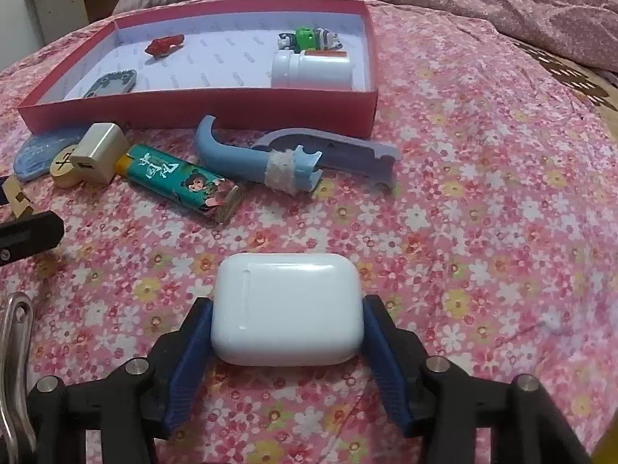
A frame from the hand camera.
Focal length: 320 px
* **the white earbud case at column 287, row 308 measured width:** 0.052 m
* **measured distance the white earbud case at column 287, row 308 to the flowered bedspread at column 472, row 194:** 0.112 m
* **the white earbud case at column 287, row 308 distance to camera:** 0.106 m
